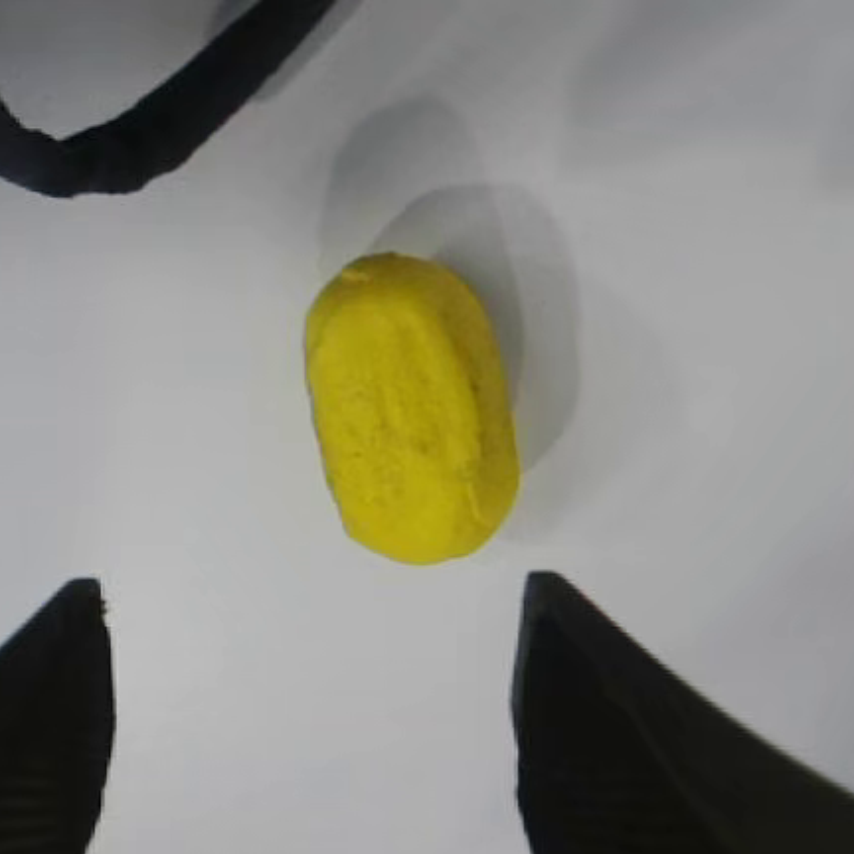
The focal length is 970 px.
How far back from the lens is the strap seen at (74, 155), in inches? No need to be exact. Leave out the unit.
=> 7
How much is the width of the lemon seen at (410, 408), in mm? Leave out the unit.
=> 41
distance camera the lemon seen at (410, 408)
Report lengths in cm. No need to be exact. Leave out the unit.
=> 19
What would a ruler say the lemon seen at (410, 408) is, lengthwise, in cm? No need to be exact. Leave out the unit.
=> 7
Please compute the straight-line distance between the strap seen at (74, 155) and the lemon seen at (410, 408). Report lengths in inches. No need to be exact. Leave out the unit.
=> 3
